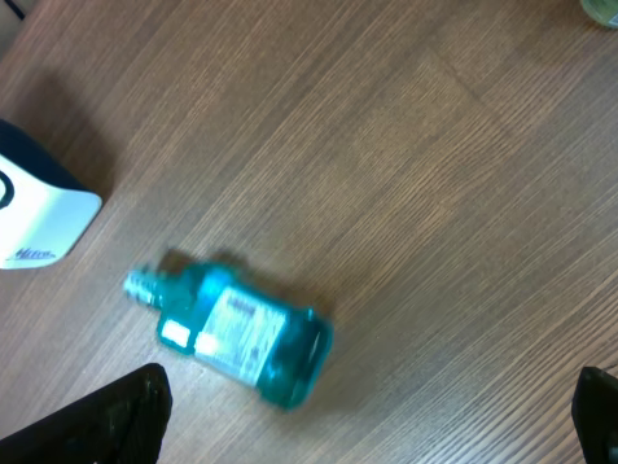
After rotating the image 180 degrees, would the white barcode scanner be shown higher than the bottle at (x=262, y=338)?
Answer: no
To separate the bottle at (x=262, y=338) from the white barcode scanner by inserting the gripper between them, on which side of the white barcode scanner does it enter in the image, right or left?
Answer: right
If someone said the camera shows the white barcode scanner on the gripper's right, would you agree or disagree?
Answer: disagree
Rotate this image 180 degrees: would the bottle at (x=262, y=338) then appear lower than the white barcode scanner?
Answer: no
